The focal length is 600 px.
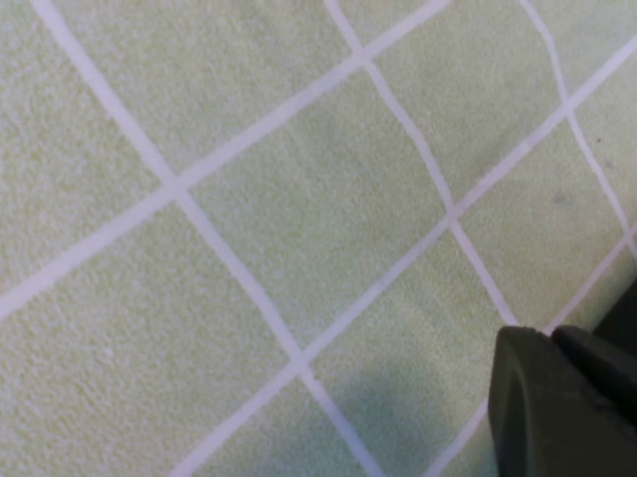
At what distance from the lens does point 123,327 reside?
0.324 feet

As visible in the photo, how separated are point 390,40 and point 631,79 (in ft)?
0.266

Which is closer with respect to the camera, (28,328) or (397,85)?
(28,328)

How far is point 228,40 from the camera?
10.9 cm

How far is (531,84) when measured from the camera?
145mm

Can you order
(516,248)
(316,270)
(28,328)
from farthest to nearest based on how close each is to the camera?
(516,248) > (316,270) > (28,328)

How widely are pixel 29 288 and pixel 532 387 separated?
0.077 meters

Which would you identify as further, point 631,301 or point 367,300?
point 631,301

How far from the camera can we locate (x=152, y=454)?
0.330 feet

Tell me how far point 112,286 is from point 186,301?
0.041ft

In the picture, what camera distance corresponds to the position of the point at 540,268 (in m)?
0.146

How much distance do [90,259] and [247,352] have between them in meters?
0.032

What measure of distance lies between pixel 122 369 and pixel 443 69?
90 mm

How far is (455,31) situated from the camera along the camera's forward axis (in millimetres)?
134

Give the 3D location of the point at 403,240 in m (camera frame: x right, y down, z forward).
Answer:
(0.019, -0.002, 0.126)

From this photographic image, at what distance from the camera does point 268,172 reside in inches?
4.40

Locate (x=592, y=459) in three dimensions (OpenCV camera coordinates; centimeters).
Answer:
(3.2, 2.4, 7.1)

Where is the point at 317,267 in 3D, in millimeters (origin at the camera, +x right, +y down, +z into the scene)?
(0, 3, 116)

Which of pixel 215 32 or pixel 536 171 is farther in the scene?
pixel 536 171

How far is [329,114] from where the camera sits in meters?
0.119

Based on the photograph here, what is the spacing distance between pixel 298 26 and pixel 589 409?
0.083 metres

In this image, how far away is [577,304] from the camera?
152mm

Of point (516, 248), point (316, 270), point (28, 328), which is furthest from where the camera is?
point (516, 248)
